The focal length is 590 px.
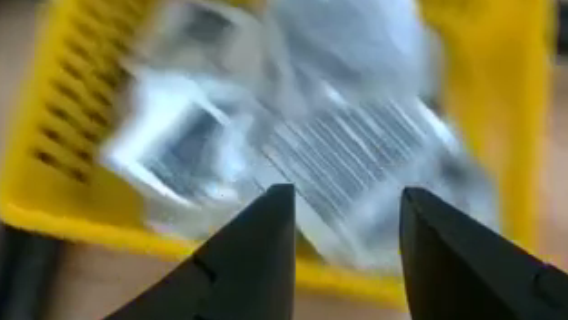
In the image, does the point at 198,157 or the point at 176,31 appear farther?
the point at 176,31

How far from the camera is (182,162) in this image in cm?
17.7

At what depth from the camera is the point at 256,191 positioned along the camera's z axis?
18.3 cm

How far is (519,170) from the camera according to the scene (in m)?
0.183

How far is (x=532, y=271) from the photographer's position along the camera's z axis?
7.3 cm

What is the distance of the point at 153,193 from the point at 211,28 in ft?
0.274

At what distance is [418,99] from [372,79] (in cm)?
1.6

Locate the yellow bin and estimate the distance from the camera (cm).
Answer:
(80,46), 18.6 cm

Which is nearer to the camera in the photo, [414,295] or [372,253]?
[414,295]

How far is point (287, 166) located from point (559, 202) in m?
0.124

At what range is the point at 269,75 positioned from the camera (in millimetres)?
204

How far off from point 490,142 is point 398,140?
0.040m

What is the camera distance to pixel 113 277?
213 millimetres

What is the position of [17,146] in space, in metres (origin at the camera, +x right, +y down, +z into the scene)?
(-0.074, -0.004, 0.165)

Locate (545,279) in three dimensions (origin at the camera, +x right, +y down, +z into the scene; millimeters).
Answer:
(32, 14, 71)

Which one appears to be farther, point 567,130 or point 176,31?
point 567,130

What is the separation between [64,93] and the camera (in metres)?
0.185

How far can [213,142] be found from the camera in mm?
187
